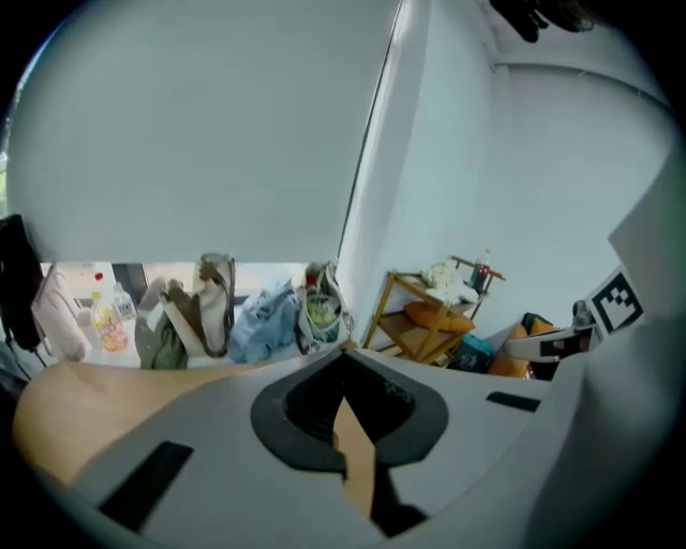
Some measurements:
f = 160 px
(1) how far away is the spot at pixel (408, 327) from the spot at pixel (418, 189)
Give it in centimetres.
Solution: approx 60.0cm
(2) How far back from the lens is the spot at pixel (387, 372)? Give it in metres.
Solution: Looks like 0.072m.
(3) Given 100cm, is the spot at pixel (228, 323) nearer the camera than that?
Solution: Yes.
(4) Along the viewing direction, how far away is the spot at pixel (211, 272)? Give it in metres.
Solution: It's about 0.394m away.
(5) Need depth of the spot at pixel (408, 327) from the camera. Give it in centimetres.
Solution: The camera is 70.9cm from the spot at pixel (408, 327).
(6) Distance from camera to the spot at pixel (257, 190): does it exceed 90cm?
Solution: No.
